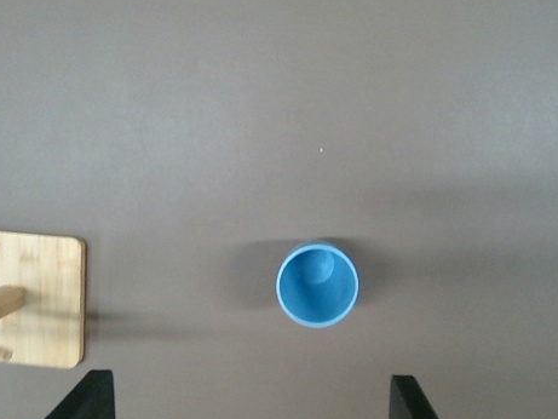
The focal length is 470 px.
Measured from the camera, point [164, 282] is 56.0 centimetres away.
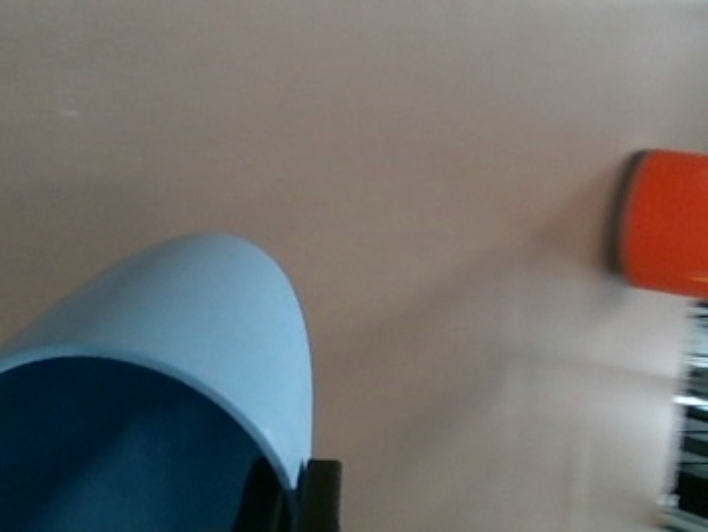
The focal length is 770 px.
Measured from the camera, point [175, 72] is 37.2 centimetres away.
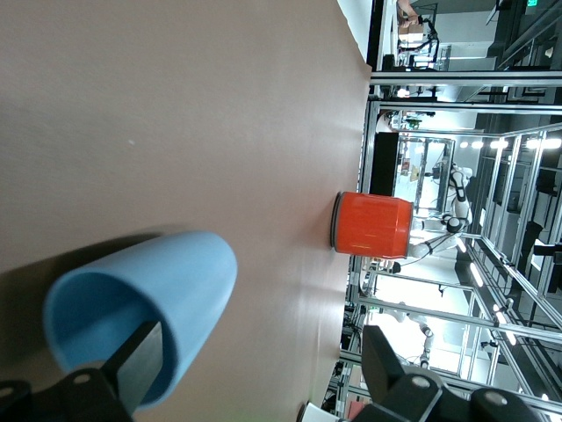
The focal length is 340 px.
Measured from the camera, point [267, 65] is 40.2 centimetres away.
